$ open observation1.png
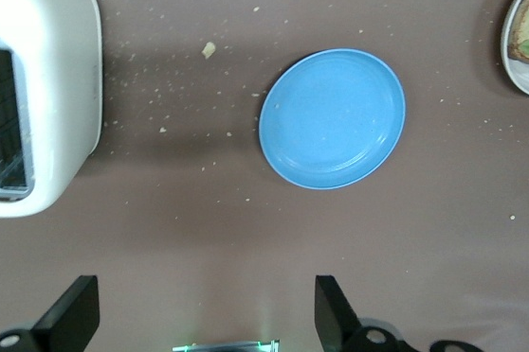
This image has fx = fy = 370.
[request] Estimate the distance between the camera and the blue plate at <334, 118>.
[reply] 50.4 cm.
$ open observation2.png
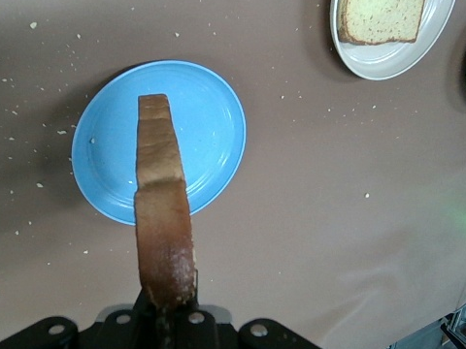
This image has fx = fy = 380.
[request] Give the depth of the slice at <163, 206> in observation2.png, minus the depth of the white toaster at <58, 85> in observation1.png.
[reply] -18.6 cm.
